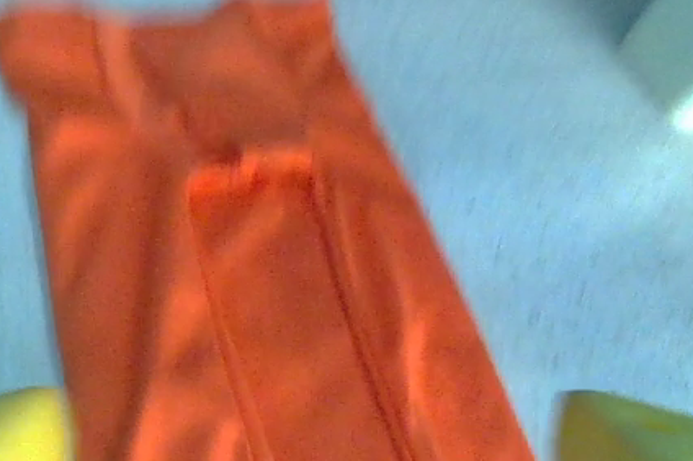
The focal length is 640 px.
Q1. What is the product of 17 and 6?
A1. The product of 17 and 6 is 102.

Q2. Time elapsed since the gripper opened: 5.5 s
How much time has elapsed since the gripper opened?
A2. The time elapsed since the gripper opened is 5.5 s.

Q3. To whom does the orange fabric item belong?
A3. The photograph does not indicate who owns the orange fabric item.

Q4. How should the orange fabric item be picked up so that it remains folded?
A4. Grasp all layers together, gently.

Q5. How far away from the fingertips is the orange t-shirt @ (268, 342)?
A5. 296 millimeters

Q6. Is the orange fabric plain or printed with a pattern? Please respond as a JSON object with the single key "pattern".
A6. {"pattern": "plain"}

